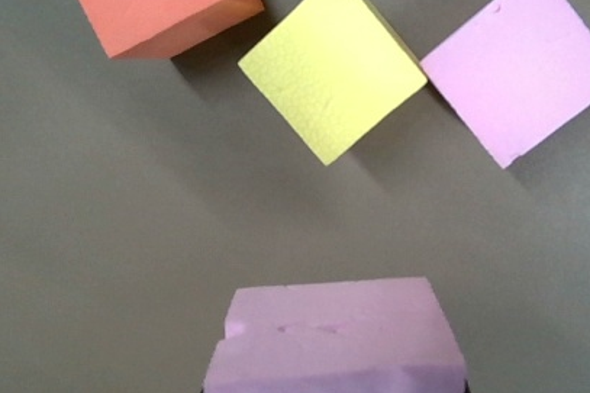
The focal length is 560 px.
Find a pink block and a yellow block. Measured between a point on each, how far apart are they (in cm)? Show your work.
Pink block: pixel (522, 67), depth ≈ 23.8 cm
Yellow block: pixel (332, 67), depth ≈ 24.1 cm
Gap across the image ≈ 8.1 cm
Depth gap = 24.1 − 23.8 = 0.3 cm
Distance = √(gap across the image² + depth gap²) = √(8.1² + 0.3²) = 8.1 cm
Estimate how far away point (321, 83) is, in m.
0.244
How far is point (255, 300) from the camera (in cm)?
16.9
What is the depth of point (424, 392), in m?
0.130
